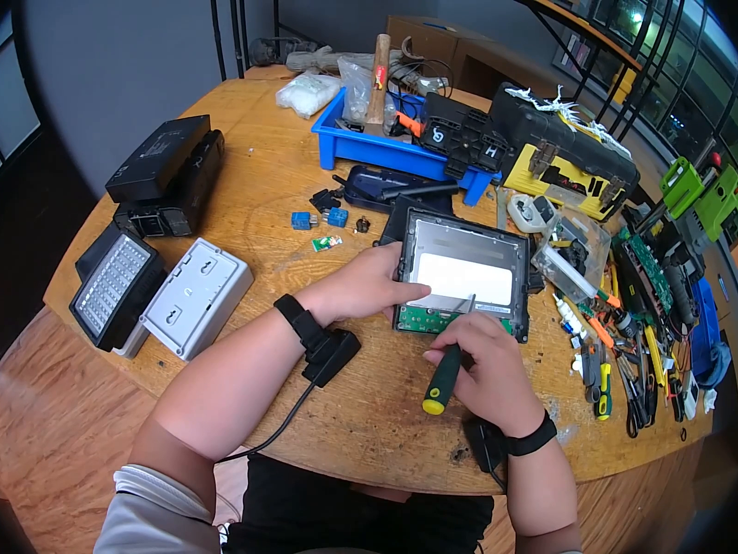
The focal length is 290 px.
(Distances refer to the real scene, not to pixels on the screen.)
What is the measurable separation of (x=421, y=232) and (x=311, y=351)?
7.49 inches

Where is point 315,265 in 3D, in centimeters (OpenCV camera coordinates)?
(-7.1, -1.5, 37.4)

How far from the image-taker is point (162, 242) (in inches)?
13.82

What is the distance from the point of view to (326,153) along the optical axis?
42.5 centimetres

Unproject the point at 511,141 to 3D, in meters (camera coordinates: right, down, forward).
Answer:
(0.252, -0.234, 0.410)

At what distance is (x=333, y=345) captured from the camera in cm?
28.6

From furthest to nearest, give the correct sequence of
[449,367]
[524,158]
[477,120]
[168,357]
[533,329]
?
[524,158] → [533,329] → [477,120] → [168,357] → [449,367]

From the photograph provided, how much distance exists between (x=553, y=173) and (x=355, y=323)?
1.496 ft

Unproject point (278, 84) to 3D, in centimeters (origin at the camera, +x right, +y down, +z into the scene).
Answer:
(-24.5, -52.9, 62.0)

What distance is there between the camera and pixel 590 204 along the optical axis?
46.5cm

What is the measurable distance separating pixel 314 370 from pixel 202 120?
40.6 centimetres

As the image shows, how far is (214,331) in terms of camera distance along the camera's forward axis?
29.7 centimetres

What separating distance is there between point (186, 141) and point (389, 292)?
0.349m

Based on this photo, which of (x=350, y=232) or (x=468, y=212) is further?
(x=468, y=212)

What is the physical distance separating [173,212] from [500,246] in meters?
0.443

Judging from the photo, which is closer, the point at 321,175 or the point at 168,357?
the point at 168,357

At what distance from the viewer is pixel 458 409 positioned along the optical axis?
1.001 ft

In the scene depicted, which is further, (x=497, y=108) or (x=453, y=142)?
(x=497, y=108)

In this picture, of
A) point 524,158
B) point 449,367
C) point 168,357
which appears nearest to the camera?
point 449,367

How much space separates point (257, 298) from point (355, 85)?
40.2 cm

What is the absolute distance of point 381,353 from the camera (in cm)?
32.9

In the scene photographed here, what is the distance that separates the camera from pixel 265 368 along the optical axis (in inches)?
9.78

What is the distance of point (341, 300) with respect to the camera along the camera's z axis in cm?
28.3
